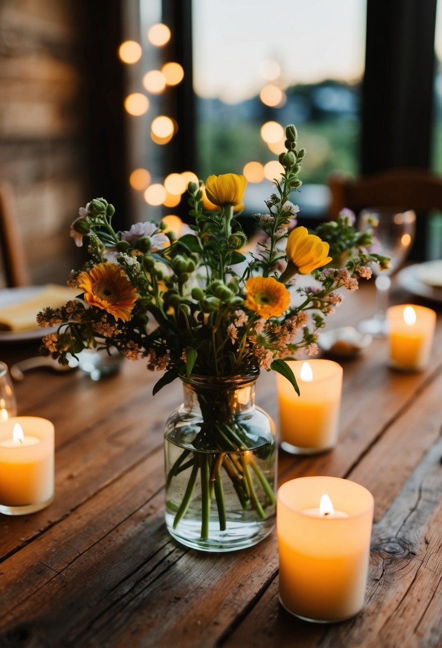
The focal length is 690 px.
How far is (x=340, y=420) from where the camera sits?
43.4 inches

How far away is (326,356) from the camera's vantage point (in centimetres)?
134

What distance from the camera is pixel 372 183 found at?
6.81ft

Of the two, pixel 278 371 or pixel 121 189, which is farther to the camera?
pixel 121 189

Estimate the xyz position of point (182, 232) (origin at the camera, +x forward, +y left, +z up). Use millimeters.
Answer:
(1359, 76, 182)

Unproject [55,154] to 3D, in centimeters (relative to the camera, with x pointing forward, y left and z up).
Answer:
(281, 68, 69)

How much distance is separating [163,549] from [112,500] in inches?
5.1

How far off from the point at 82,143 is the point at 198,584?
2557 mm

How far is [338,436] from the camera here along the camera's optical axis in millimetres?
1051

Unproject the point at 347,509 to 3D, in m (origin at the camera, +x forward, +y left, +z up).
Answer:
(0.71, -0.13, -0.19)

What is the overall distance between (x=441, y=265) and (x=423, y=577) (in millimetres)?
1200

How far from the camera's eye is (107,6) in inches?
112

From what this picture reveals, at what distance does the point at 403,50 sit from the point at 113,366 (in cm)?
192

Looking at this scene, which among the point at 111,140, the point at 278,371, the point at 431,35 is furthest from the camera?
the point at 111,140

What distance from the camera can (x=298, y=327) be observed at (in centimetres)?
70

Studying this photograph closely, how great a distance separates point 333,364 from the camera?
1.02 m

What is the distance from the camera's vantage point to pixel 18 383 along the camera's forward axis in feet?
3.96

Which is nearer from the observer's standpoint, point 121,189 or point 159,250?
point 159,250

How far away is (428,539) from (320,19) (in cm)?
246

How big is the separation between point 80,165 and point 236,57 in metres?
0.83

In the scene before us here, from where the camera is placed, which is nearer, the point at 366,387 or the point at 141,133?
the point at 366,387

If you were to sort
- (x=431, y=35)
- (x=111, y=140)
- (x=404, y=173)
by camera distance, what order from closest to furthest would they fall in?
(x=404, y=173), (x=431, y=35), (x=111, y=140)

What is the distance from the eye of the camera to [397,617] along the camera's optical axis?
0.66m
